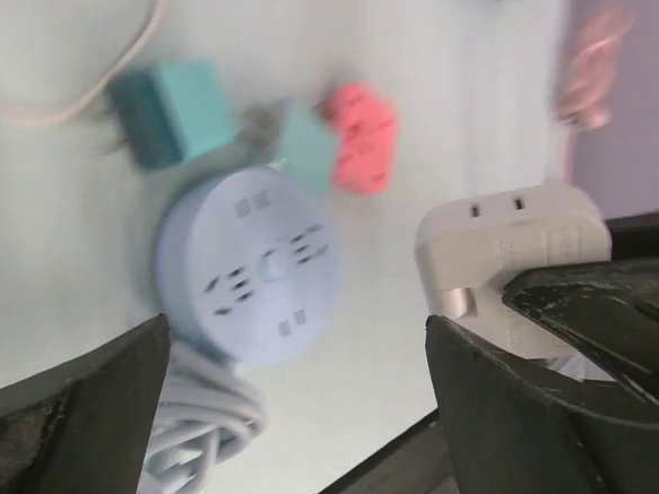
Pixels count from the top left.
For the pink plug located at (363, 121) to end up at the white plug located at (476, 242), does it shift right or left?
right
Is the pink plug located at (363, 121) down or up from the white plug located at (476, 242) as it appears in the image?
up
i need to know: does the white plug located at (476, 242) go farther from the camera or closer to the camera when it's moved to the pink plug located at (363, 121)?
farther
